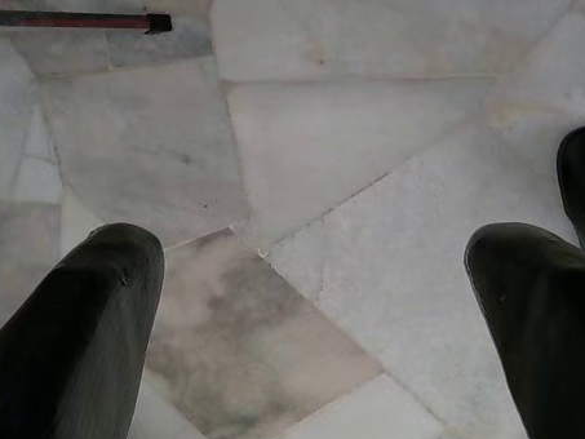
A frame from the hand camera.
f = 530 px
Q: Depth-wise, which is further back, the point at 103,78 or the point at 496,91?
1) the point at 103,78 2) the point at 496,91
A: 1
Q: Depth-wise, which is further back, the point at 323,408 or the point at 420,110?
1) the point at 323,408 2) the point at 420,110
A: 1
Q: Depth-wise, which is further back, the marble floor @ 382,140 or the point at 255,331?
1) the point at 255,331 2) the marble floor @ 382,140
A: 1
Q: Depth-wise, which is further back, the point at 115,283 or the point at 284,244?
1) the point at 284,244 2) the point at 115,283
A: 1
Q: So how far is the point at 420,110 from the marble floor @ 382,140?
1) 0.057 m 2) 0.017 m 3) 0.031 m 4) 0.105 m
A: 1
